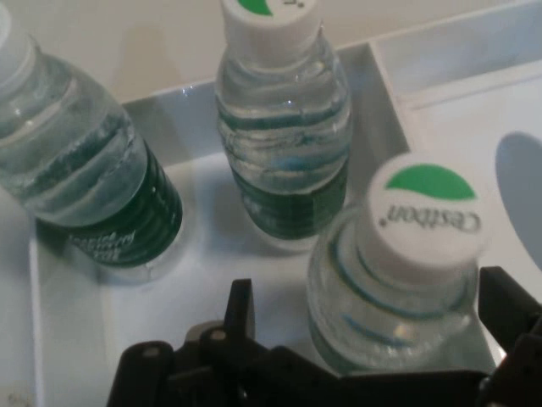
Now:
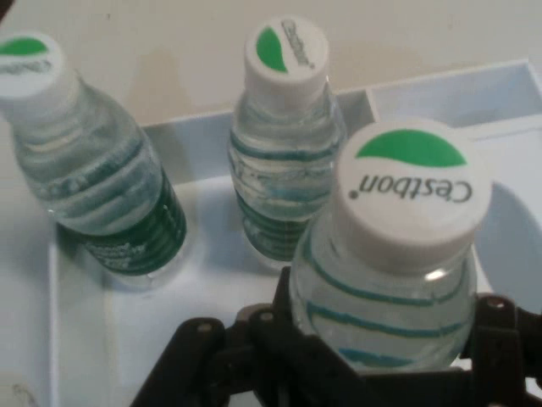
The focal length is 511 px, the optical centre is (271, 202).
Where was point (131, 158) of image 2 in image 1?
[109, 138]
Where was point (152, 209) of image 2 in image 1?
[138, 192]
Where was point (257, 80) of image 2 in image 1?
[238, 28]
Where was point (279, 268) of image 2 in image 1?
[287, 248]
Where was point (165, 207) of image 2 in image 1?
[154, 189]
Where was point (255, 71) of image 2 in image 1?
[234, 18]
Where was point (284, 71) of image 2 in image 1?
[269, 14]
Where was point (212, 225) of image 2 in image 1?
[212, 207]
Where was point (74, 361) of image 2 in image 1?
[70, 365]
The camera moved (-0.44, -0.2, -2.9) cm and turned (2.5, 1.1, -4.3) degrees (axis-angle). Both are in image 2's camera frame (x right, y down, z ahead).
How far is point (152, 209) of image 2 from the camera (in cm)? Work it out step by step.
Same point in image 1: (138, 192)
Lens distortion: small
Corrected for the turn = (138, 192) rotated by (-2.5, -1.1, 4.3) degrees = (128, 204)
Parallax in x = 128 - 152 = -24 px
Pixels from centre = 128 - 271 = -143 px
Depth = (focal length * move right - pixels from centre * move ahead) / parallax = (511 * (-0.44) - (-143) * (-2.9)) / (-24) = (-224.84 - 414.7) / (-24) = -639.54 / (-24) = 26.6 cm
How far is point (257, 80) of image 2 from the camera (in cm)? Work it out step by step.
Same point in image 1: (238, 28)
Lens distortion: small
Corrected for the turn = (238, 28) rotated by (-2.5, -1.1, 4.3) degrees = (241, 50)
Parallax in y = 50 - 80 = -30 px
Pixels from centre = 50 - 202 = -152 px
Depth = (focal length * move down - pixels from centre * move ahead) / parallax = (511 * (-0.2) - (-152) * (-2.9)) / (-30) = (-102.2 - 440.8) / (-30) = -543 / (-30) = 18.1 cm
